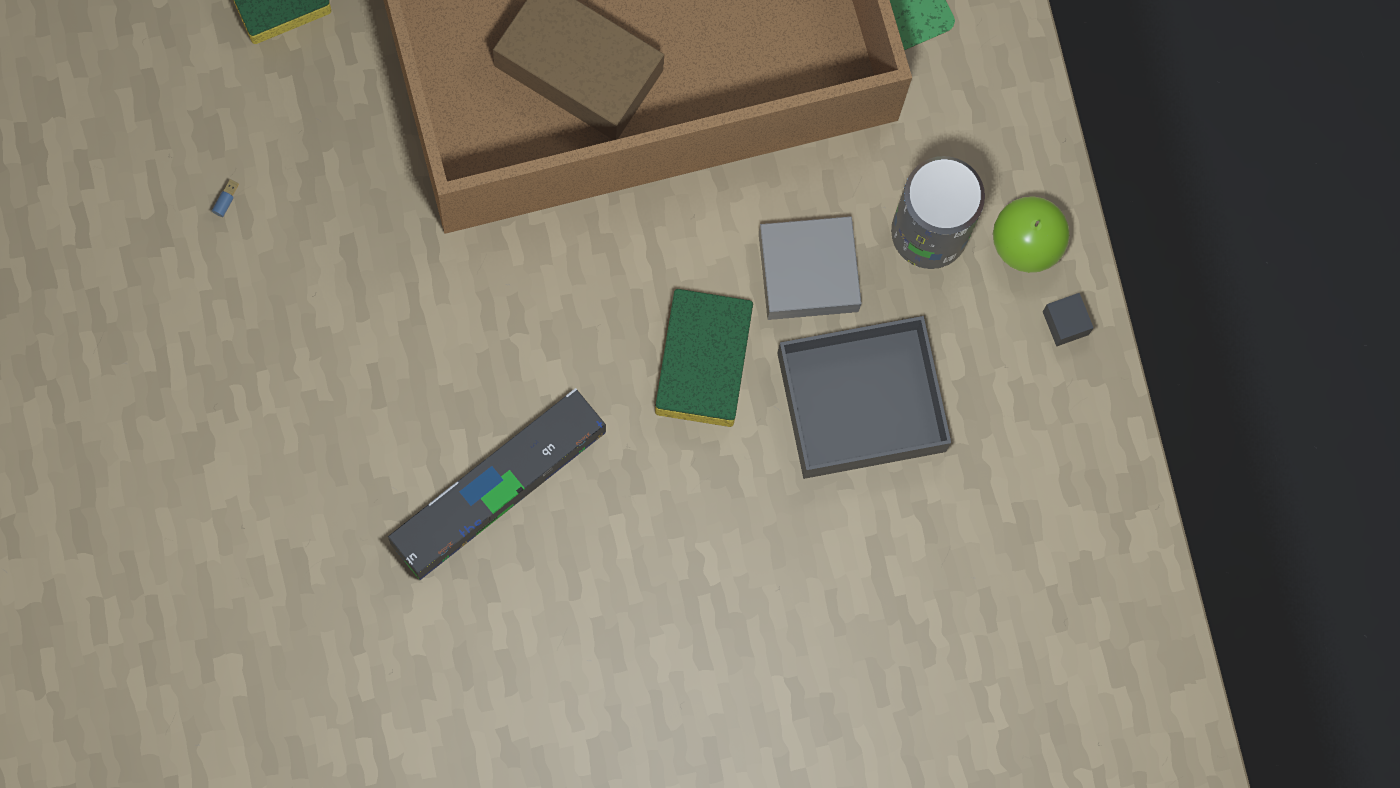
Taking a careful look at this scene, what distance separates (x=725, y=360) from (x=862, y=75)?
287 millimetres

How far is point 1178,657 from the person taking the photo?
8.806 ft

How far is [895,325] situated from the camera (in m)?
2.700

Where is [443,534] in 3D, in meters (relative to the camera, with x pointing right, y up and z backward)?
(-0.210, -0.115, -2.645)

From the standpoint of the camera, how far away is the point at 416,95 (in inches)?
103.87

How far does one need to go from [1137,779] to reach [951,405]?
1.137ft

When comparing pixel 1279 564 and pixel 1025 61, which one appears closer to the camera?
pixel 1025 61

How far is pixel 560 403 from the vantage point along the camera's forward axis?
8.766 ft

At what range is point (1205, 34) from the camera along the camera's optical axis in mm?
3485

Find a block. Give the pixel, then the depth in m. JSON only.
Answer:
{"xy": [1067, 319], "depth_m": 2.715}

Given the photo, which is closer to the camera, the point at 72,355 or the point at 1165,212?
the point at 72,355

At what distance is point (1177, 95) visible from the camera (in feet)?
11.382

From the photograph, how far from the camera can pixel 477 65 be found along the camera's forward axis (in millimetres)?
2768

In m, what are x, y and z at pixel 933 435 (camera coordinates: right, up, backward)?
(0.196, -0.035, -2.713)

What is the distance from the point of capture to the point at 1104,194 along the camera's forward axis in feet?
11.295

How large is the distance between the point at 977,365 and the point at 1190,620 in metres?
0.277

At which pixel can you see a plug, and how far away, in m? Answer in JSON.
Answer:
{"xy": [225, 199], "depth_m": 2.726}

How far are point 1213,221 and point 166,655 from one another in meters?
1.321
